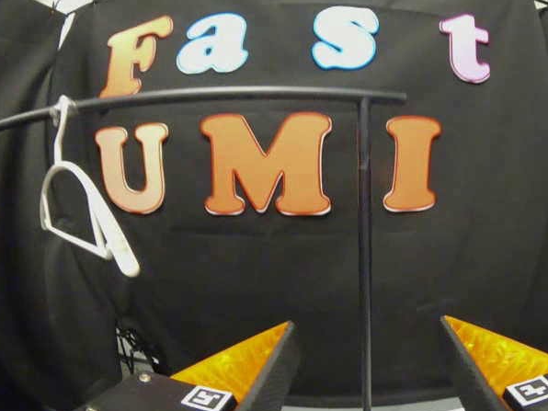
the thin upright pole at [363, 264] vs pixel [324, 212] nearer:
thin upright pole at [363, 264]
sensor-to-pixel [434, 387] distance (inches):
38.5
measured depth of pixel [245, 25] (inches):
32.0
pixel [199, 25] depth estimate (inches):
33.0
estimated depth of pixel [287, 126] (inches):
33.3
